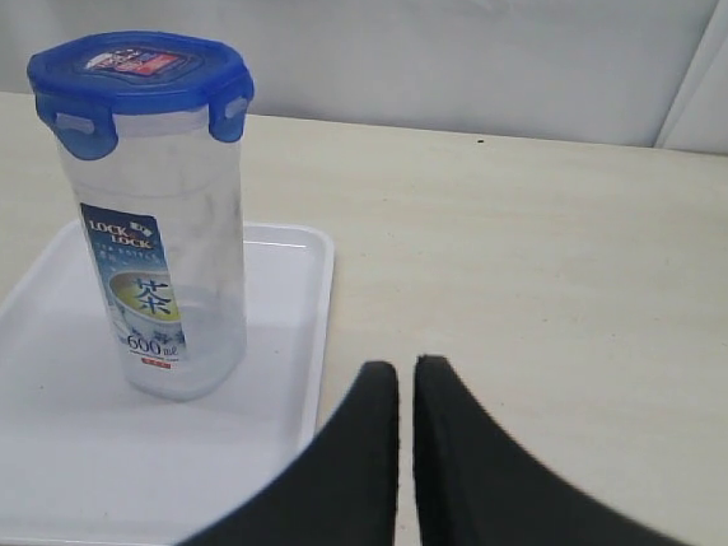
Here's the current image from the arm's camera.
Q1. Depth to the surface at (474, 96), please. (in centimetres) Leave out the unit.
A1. 65.2

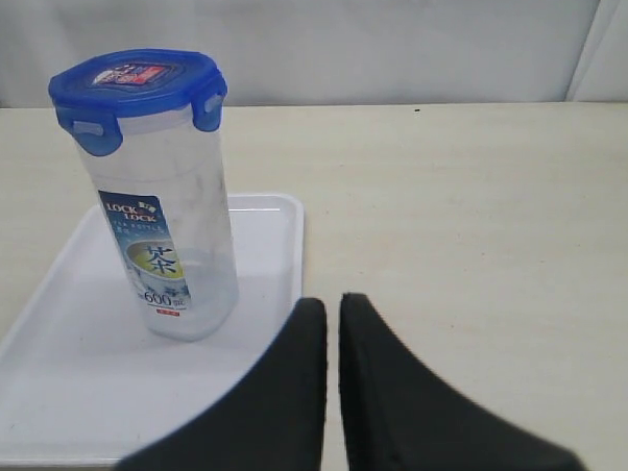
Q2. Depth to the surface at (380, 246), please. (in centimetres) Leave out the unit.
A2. 43.7

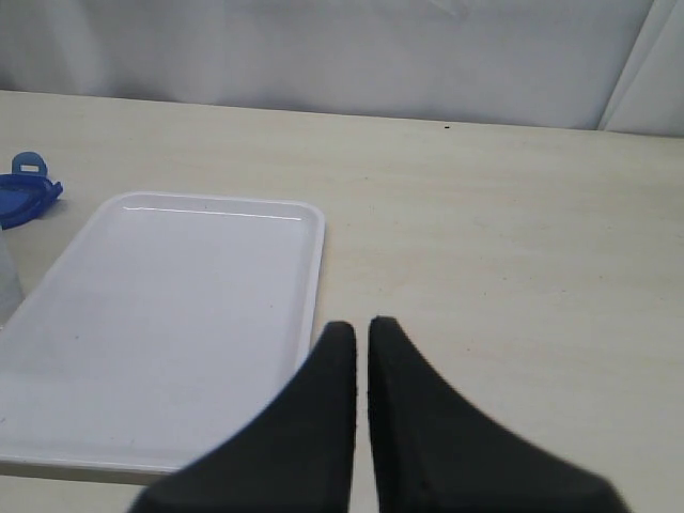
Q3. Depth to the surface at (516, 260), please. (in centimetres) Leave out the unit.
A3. 47.1

